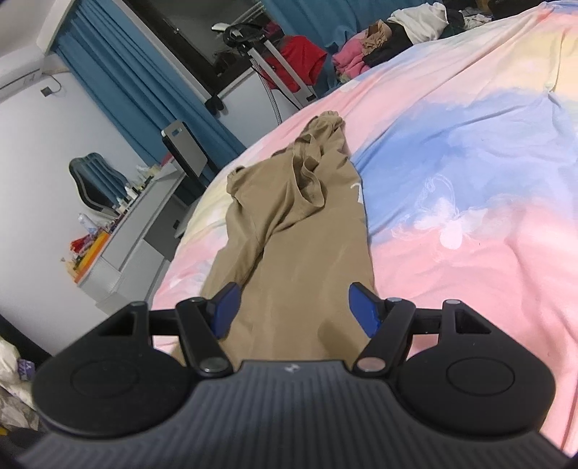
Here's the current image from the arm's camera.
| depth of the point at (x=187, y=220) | 1.69 meters |
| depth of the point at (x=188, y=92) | 1.56 meters |
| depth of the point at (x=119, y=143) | 1.74 meters |
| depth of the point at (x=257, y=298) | 0.32 meters |
